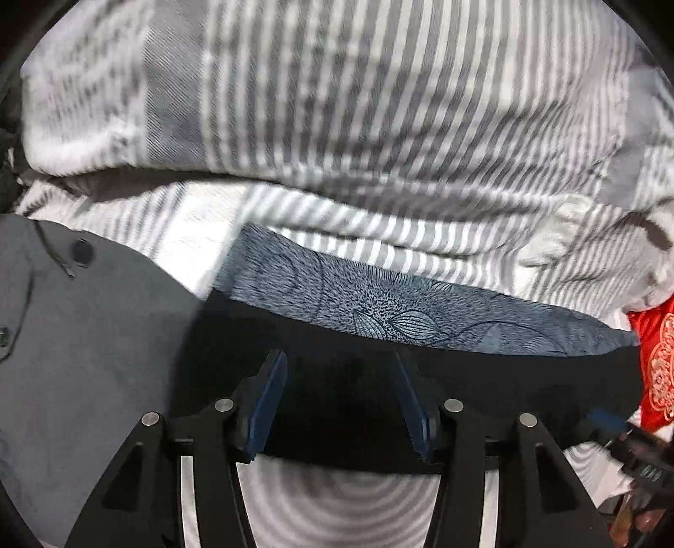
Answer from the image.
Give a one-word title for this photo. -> Laundry
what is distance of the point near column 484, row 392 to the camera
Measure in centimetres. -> 18.0 cm.
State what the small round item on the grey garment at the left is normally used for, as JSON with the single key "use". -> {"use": "fastening clothing"}
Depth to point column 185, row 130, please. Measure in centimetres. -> 14.0 cm.
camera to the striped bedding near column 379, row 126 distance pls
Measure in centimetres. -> 15.3 cm.
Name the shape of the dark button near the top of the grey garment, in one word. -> Round
